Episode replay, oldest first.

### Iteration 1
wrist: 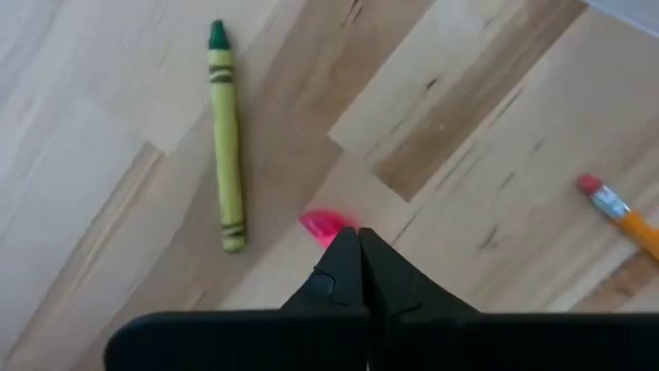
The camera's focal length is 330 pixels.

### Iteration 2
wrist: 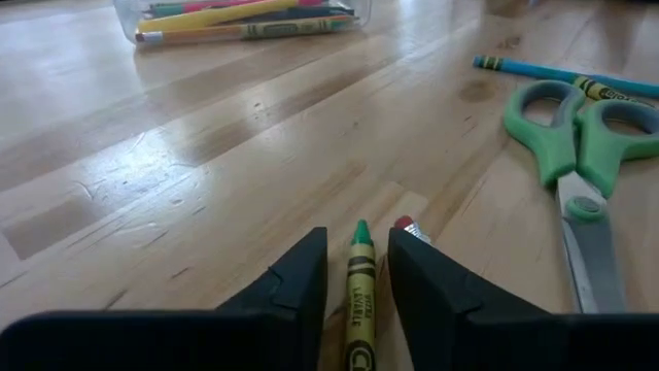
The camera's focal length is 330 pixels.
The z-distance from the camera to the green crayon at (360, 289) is 96 millimetres.
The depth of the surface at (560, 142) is 146 millimetres.
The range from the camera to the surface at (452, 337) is 62 millimetres.
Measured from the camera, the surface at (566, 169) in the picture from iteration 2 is 136 millimetres away.
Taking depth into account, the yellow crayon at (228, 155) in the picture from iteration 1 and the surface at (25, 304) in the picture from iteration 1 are 123 millimetres apart.
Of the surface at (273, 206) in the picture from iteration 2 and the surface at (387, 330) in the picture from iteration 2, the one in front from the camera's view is the surface at (387, 330) in the picture from iteration 2.
